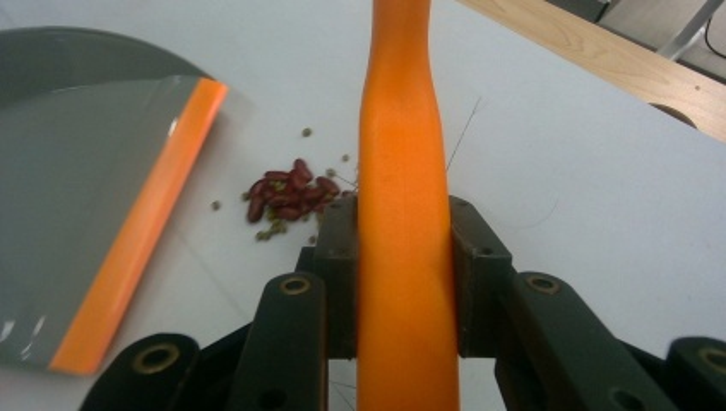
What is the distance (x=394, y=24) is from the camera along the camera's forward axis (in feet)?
0.340

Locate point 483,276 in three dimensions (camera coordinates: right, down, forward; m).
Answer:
(0.025, 0.014, 0.075)

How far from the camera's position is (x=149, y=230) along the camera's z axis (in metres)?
0.190

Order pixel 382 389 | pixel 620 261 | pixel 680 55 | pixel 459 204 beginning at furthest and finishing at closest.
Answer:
pixel 680 55 > pixel 620 261 > pixel 459 204 > pixel 382 389

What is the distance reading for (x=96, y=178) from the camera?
22.3cm

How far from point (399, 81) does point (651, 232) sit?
200mm

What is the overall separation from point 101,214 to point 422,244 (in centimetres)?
20.5

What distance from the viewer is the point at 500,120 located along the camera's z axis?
0.257 m

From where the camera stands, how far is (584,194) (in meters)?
0.228

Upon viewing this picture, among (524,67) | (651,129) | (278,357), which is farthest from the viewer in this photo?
(524,67)

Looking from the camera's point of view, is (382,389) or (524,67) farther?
(524,67)

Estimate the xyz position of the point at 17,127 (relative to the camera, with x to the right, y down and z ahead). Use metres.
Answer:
(-0.224, -0.050, 0.241)

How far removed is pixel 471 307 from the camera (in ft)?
0.252

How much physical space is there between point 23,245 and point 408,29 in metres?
0.230

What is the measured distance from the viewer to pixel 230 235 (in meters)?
0.207

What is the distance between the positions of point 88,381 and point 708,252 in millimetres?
327

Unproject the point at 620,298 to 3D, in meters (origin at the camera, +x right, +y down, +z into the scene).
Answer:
(0.136, 0.049, 0.194)

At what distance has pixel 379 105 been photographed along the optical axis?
102 mm

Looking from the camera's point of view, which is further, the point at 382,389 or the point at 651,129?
the point at 651,129

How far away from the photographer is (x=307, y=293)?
6.9 cm

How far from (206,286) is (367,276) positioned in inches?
5.41

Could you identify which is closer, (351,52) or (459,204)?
(459,204)

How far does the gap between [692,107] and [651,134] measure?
0.088m
